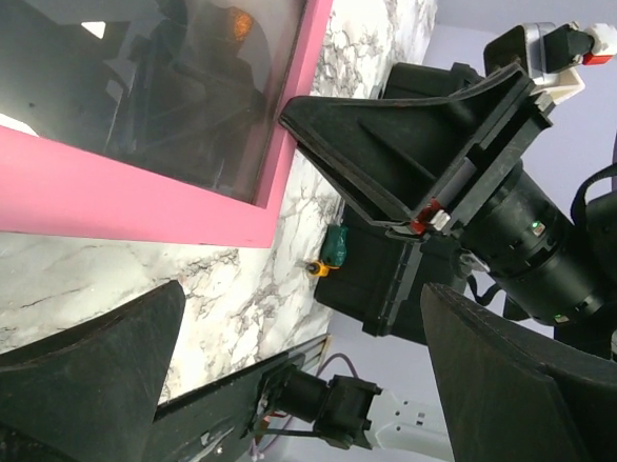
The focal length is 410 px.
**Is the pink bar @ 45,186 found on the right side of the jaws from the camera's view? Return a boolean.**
false

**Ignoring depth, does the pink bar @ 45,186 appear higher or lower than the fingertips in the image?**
higher

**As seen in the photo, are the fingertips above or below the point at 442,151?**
below

